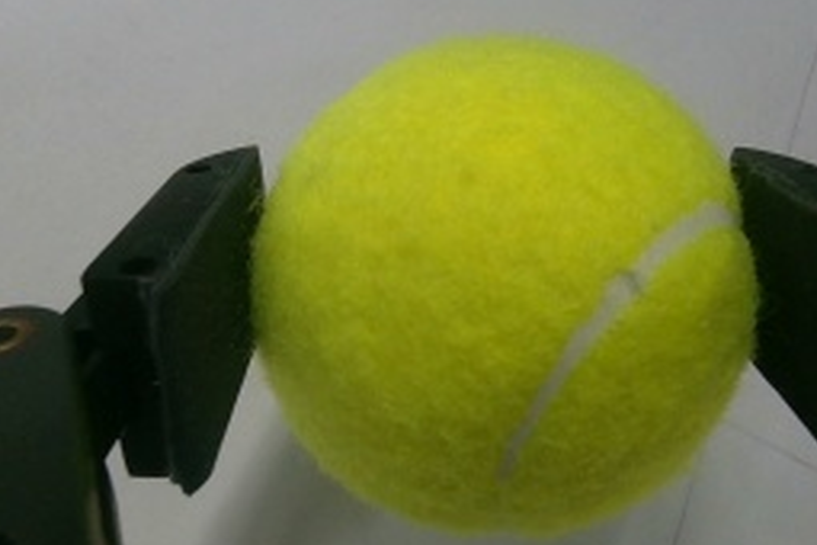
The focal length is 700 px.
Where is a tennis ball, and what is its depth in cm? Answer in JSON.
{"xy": [507, 274], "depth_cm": 7.9}
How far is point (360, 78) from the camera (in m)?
0.181
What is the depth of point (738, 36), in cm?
21.5
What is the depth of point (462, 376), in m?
0.080
